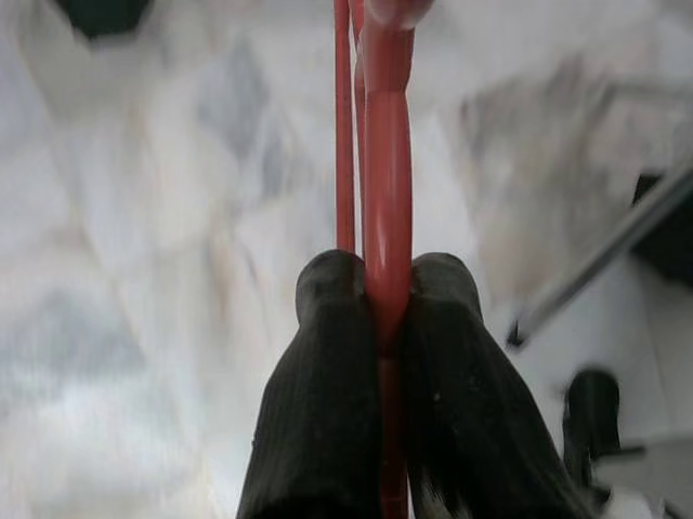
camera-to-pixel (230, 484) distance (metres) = 0.611
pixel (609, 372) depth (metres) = 0.604
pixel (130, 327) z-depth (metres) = 0.630
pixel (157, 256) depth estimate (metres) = 0.641
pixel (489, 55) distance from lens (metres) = 0.659
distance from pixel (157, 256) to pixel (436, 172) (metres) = 0.430
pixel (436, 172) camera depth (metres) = 0.641
